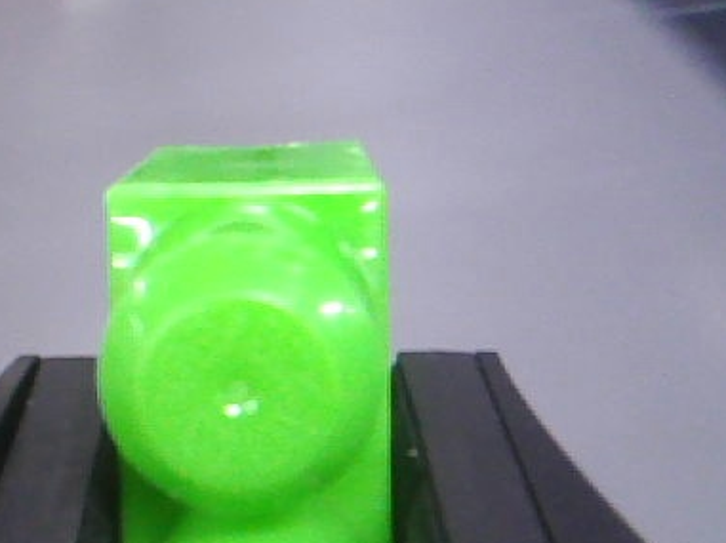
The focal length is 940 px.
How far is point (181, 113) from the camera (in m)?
1.907
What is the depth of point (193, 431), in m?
0.086
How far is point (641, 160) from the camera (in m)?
1.819
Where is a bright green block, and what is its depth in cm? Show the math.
Pixel: (244, 370)
Endpoints: (101, 395), (387, 395)
Size in the image = 387 - 101 = 286 px
True size ≈ 2.8 cm
Distance = focal length × true size / size in the image = 940 × 2.8 / 286 = 9.2 cm
